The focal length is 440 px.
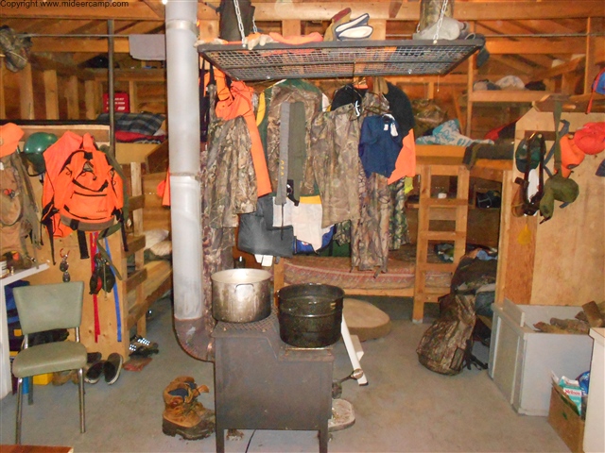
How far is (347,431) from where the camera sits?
9.31 feet

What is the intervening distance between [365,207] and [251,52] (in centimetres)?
134

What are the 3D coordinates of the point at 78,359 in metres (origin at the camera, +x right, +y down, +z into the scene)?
(-1.40, 0.83, 2.76)

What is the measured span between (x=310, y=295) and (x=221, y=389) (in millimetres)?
784

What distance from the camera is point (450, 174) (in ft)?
15.0

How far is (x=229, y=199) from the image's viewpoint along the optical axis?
2.84 meters

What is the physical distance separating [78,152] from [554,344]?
355cm

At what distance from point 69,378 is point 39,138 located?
6.11ft

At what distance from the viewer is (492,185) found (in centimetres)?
614

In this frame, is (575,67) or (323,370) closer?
(323,370)

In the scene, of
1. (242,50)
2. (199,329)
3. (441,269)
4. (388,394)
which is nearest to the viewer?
(242,50)

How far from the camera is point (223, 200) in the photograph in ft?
9.38

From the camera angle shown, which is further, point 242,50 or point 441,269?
point 441,269

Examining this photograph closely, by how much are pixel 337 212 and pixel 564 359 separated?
70.0 inches

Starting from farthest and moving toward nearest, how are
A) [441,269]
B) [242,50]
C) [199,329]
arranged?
[441,269]
[199,329]
[242,50]

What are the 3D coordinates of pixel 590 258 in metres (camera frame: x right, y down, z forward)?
(2.16, 0.24, 3.30)

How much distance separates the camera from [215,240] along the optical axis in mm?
3076

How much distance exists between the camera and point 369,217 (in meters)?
3.14

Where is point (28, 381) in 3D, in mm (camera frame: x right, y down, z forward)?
(-1970, 1119, 3164)

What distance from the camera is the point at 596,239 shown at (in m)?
3.28

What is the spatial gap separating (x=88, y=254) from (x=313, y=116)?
81.8 inches

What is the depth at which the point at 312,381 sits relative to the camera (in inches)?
96.3

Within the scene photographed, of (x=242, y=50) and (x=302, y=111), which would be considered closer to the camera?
(x=242, y=50)
